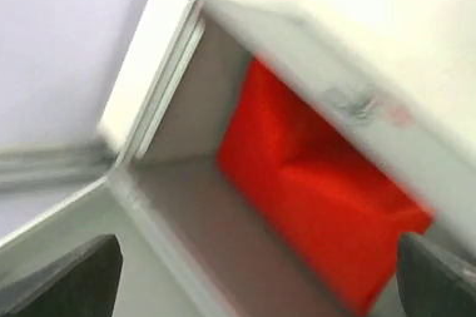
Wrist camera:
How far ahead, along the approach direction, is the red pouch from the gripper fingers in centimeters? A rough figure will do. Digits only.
11
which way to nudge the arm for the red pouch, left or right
right
